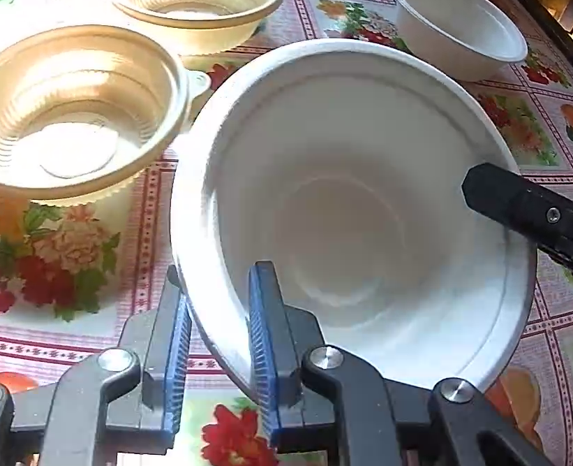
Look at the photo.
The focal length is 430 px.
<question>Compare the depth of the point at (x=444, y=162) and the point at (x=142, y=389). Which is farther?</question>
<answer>the point at (x=444, y=162)</answer>
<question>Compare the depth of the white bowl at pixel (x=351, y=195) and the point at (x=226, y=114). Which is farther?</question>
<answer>the white bowl at pixel (x=351, y=195)</answer>
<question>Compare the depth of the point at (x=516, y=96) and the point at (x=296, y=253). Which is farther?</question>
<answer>the point at (x=516, y=96)</answer>
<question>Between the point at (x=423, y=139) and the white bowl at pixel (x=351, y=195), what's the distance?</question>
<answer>0.036 m</answer>
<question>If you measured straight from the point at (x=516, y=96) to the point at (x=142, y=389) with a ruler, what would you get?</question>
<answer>0.426 m</answer>
